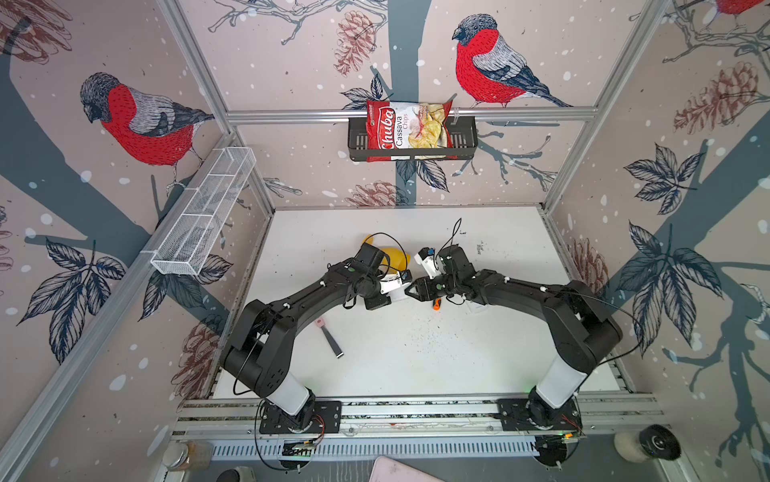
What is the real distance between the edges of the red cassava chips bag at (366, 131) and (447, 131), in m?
0.248
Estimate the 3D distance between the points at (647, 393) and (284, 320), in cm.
97.2
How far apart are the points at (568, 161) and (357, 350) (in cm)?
100.5
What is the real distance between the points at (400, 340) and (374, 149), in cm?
58.9
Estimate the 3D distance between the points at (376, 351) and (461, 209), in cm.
69.2
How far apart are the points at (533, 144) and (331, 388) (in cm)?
104.8
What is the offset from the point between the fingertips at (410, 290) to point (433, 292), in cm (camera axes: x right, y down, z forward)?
5.8, -1.2, -8.5
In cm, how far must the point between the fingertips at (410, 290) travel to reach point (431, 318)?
11.6
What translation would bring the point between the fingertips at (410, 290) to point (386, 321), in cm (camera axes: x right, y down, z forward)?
-7.7, 10.0, 1.5
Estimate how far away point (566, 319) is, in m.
0.477
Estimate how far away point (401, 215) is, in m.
1.251
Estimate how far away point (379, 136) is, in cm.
88.7
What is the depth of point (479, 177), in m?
1.182
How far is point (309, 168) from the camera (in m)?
1.131
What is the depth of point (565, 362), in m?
0.510
